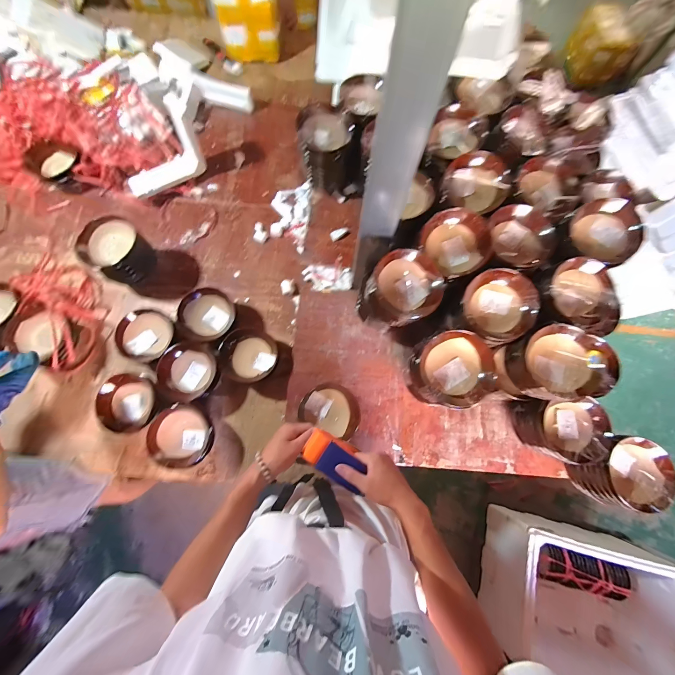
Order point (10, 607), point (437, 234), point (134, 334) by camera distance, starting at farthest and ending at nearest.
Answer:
point (10, 607) > point (134, 334) > point (437, 234)

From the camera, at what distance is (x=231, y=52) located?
1.161 meters

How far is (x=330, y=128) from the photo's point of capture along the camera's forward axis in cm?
85.2

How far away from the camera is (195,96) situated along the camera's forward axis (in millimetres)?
1100

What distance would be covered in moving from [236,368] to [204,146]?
866 mm

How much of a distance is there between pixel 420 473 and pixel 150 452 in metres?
1.169

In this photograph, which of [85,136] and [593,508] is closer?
[85,136]

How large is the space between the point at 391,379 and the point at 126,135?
125.1 centimetres

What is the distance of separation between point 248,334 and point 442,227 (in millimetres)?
601

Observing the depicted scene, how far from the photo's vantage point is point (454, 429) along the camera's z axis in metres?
0.842

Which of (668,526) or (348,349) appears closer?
(348,349)

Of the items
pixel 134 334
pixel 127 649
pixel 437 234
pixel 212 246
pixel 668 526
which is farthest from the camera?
pixel 668 526

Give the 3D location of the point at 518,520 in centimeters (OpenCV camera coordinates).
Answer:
(70.9, 71.4, 112.2)

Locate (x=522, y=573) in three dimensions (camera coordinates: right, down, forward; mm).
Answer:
(670, 853, 1037)

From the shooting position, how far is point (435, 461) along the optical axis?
2.677 ft

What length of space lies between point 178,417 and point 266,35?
1449 mm

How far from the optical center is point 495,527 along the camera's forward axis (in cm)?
123.4

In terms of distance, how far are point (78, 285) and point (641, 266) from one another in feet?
8.637

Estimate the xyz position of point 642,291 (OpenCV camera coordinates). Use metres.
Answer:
(1.720, -0.260, 1.620)

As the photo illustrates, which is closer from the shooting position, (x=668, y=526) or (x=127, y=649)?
(x=127, y=649)

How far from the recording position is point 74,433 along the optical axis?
0.843 meters

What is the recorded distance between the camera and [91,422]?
0.873 m

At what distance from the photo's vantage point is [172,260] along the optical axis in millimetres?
942
